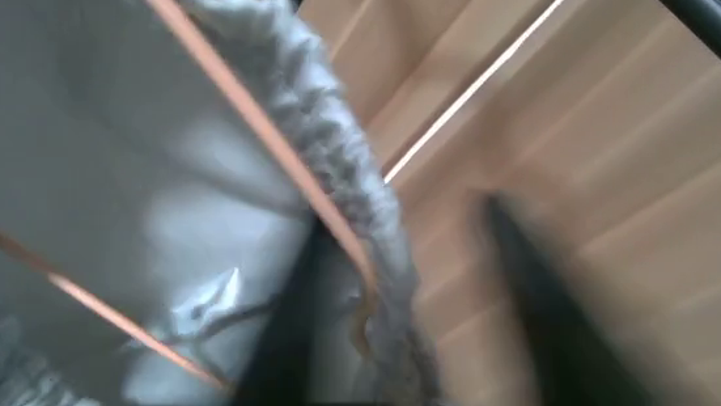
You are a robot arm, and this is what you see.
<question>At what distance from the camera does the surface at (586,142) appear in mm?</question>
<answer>The surface at (586,142) sits about 446 millimeters away.</answer>
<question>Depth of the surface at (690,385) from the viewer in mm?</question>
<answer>It's 464 millimeters away.</answer>
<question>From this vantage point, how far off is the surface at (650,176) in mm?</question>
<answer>420 millimeters.</answer>
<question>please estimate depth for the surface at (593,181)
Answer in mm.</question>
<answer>The camera is 456 millimeters from the surface at (593,181).</answer>
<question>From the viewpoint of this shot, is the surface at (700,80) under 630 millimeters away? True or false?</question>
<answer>True</answer>
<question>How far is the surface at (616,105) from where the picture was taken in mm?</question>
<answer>That's 417 millimeters.</answer>
